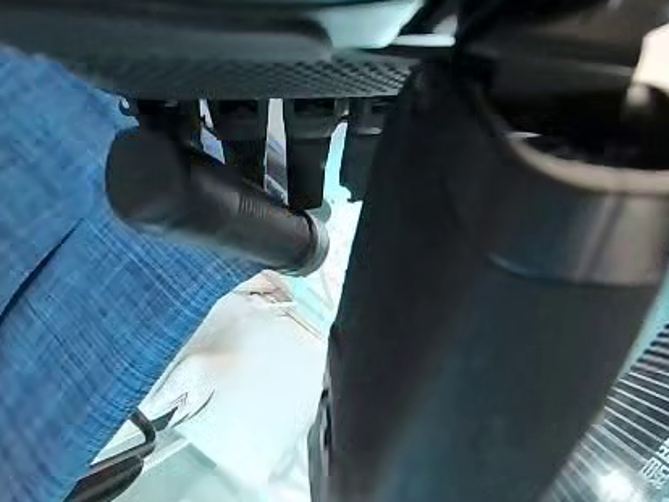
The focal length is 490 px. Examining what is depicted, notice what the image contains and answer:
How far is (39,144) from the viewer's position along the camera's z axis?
0.965ft

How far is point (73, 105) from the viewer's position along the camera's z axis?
0.30 meters

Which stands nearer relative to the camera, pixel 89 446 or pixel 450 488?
pixel 450 488

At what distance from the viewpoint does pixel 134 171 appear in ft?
0.38

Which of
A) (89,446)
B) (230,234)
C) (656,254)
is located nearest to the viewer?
(656,254)

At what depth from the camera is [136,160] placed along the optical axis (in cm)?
11.5

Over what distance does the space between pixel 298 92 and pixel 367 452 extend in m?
0.06

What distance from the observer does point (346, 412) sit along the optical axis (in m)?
0.07

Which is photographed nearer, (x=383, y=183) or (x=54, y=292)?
(x=383, y=183)

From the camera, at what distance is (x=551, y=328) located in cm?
4.8

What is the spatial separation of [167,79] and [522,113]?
0.163 ft

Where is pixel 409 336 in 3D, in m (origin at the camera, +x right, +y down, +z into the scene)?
(0.008, 0.009, 0.055)

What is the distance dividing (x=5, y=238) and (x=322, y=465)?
294 mm

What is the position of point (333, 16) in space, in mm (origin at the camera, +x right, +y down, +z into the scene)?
(0, -24, 50)

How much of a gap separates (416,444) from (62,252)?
27.5cm

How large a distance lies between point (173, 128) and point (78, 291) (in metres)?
0.19

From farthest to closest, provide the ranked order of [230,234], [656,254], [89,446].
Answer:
[89,446]
[230,234]
[656,254]

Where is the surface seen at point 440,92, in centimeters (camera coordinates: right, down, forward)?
(1.1, -1.7, 5.2)

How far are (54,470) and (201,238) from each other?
8.56 inches

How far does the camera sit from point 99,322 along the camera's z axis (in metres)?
0.26

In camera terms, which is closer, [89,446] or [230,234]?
[230,234]

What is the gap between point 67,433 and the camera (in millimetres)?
259

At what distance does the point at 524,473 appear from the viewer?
5.9 centimetres
